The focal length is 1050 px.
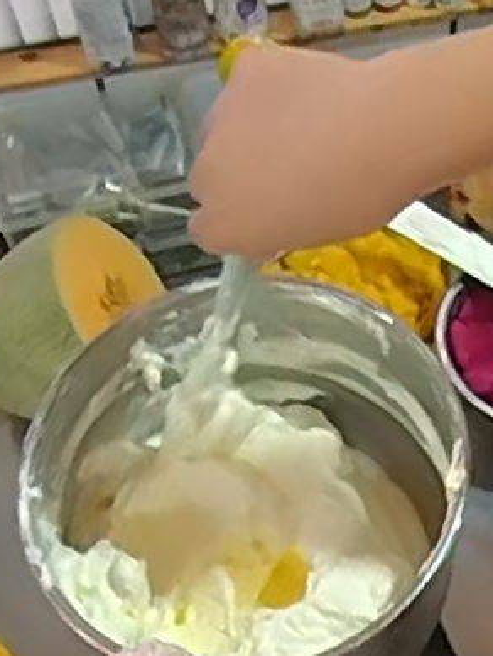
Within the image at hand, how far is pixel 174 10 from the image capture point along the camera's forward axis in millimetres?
806

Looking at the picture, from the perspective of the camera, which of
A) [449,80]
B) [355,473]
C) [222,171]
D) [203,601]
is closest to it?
[449,80]

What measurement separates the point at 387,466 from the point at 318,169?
32.2 centimetres

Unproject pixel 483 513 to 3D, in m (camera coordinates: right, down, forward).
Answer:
(0.165, 0.129, 0.732)

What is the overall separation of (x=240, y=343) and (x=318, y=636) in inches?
7.59

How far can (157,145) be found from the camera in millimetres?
840

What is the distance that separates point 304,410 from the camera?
2.277 ft

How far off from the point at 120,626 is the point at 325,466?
6.34 inches

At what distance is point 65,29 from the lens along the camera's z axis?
2.787ft

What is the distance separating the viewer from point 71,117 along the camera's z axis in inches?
34.22

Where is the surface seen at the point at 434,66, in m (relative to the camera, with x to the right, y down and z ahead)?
(0.071, -0.099, 0.388)

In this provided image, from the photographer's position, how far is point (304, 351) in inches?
25.93

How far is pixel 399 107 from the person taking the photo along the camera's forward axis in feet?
1.307

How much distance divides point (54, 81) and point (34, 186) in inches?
3.49

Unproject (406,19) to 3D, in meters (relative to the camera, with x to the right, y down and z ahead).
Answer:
(0.132, -0.256, 0.850)

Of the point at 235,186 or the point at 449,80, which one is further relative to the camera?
the point at 235,186

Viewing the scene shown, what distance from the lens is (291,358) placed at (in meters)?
0.666

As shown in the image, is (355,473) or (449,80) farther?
(355,473)

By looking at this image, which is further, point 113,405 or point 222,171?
point 113,405

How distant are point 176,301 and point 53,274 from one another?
0.422 feet

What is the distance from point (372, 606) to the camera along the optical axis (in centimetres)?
55.7

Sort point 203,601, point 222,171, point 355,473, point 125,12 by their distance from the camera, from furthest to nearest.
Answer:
point 125,12 > point 355,473 > point 203,601 > point 222,171

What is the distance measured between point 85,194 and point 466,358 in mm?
318
